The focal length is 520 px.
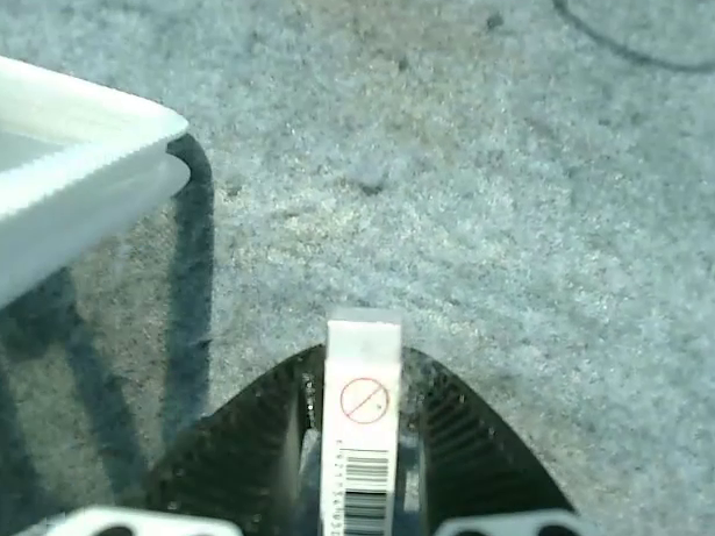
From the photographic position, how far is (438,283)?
15.9cm

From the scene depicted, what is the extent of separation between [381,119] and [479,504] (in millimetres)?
120

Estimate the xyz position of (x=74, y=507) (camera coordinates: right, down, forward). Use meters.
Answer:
(-0.086, 0.073, 0.163)

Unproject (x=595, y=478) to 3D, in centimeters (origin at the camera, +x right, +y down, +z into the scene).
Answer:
(6.8, 6.0, 14.9)

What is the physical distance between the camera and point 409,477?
143mm

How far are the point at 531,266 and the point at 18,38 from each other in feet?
0.62

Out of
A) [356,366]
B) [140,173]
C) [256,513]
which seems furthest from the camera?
[140,173]

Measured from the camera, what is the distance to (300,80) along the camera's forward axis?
0.562 feet

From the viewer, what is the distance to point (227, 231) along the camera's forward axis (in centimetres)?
16.8

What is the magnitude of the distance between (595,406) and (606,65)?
104 mm

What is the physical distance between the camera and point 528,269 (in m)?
0.16

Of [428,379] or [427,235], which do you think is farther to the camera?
[427,235]

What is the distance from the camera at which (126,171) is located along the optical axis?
13.2cm

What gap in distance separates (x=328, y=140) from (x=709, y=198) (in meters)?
0.12

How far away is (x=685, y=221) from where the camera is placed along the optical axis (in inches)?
6.06

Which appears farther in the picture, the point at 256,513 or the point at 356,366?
the point at 356,366

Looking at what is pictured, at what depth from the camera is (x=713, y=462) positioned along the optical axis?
5.74 inches

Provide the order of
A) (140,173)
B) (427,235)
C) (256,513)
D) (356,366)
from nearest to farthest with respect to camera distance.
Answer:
(256,513)
(356,366)
(140,173)
(427,235)

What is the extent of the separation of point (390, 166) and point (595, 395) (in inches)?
3.62

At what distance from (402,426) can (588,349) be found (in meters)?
0.07

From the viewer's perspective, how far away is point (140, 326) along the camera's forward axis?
0.548ft

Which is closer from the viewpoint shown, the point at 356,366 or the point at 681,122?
the point at 356,366

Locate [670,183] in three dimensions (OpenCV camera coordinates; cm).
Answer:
(9.4, -2.6, 15.6)
